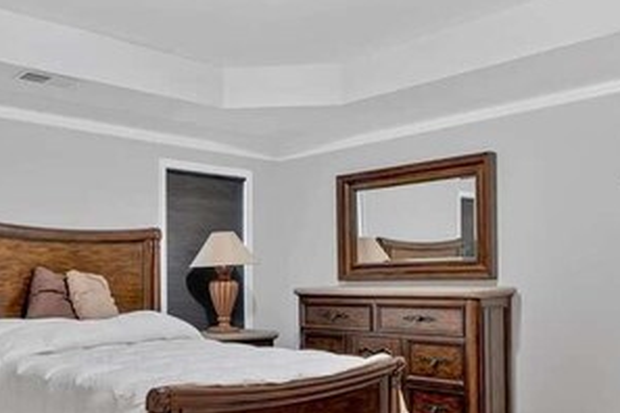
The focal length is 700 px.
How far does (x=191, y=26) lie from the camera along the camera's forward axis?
4.01 metres

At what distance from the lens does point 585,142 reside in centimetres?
454

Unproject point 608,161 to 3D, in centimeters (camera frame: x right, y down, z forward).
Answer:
(168, -23, 445)

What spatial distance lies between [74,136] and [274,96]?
139cm

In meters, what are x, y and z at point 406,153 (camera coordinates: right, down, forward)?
(0.66, -0.36, 5.35)

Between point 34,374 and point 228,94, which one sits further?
point 228,94

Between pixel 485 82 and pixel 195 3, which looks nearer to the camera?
pixel 195 3

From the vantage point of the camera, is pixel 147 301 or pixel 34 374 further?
pixel 147 301

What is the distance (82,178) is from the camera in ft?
15.7

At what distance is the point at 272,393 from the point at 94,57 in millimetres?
2308

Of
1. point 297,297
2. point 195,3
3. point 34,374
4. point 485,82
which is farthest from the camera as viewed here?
point 297,297

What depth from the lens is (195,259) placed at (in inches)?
212

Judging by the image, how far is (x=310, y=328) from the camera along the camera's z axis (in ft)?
17.0

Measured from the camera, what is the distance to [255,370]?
3061 mm

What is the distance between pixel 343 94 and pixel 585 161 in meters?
1.50

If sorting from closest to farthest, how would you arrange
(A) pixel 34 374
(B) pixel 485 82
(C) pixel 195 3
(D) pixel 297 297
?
(A) pixel 34 374
(C) pixel 195 3
(B) pixel 485 82
(D) pixel 297 297

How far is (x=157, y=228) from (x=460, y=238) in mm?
2141

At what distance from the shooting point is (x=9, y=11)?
3.64 m

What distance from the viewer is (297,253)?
19.7 feet

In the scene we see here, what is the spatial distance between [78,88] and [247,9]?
3.67 ft

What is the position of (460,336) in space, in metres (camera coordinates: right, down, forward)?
(0.89, 0.80, 4.41)

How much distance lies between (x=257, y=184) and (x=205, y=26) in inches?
88.2

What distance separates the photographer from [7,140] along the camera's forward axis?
4388 mm
